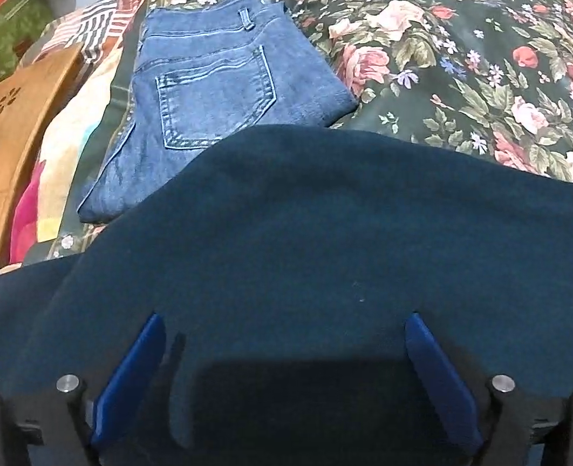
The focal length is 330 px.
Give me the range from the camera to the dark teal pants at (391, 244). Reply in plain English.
Depth: 0.131m.
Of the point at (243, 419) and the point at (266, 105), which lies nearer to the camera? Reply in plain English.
That's the point at (243, 419).
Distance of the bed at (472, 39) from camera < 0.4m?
Yes.
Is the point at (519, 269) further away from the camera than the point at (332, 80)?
No.
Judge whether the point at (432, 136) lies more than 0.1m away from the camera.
Yes.
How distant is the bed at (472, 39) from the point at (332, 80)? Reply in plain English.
roughly 0.139m
